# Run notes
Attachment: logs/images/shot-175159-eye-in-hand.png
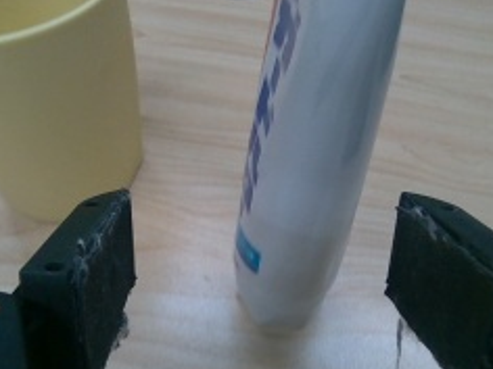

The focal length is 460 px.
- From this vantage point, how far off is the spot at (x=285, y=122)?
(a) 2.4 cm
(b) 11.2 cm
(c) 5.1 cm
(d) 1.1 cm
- b
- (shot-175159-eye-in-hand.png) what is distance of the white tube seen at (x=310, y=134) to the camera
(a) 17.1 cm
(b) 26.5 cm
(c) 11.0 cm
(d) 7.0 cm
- c
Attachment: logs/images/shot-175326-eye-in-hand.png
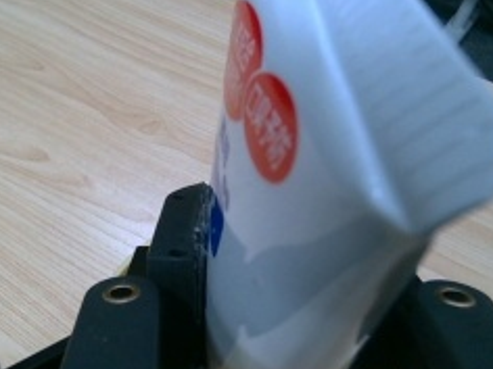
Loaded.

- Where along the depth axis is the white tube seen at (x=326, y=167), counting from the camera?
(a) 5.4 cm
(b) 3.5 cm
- a
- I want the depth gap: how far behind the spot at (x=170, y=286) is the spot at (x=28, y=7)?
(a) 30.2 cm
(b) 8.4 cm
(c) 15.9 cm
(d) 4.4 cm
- a
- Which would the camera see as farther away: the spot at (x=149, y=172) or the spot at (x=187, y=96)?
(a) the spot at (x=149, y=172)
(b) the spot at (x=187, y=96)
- b
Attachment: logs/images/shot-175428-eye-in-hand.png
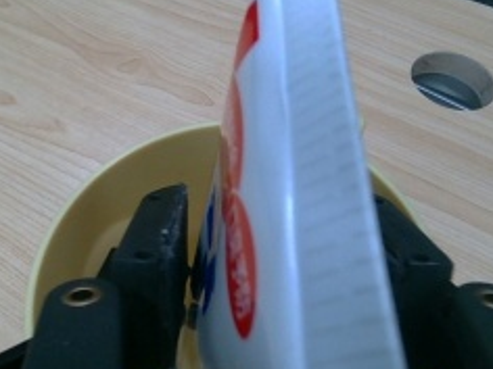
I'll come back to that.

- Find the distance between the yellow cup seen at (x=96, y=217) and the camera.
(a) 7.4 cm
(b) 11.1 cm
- b
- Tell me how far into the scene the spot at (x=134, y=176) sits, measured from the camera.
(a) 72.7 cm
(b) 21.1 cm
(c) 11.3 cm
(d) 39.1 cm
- c
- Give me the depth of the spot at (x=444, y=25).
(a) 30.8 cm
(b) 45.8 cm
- a
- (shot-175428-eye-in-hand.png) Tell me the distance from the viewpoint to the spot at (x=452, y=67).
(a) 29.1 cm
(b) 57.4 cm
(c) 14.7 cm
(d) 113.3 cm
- a
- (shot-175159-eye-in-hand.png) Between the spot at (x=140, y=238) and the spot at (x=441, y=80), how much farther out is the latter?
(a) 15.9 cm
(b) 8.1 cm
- b
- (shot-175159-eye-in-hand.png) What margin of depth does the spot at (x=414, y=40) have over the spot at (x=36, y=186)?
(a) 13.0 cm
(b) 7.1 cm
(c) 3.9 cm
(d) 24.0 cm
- a
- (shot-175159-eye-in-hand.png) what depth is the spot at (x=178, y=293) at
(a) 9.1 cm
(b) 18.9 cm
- b
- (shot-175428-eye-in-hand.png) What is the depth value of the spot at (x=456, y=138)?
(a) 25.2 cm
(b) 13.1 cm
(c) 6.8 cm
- a
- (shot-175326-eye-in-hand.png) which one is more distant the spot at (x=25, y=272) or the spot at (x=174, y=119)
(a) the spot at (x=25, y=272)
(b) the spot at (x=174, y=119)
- b
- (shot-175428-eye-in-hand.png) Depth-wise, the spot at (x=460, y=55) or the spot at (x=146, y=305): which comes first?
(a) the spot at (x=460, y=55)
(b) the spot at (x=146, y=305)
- b
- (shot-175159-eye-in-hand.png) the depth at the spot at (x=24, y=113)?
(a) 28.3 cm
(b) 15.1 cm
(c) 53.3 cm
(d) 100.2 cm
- b
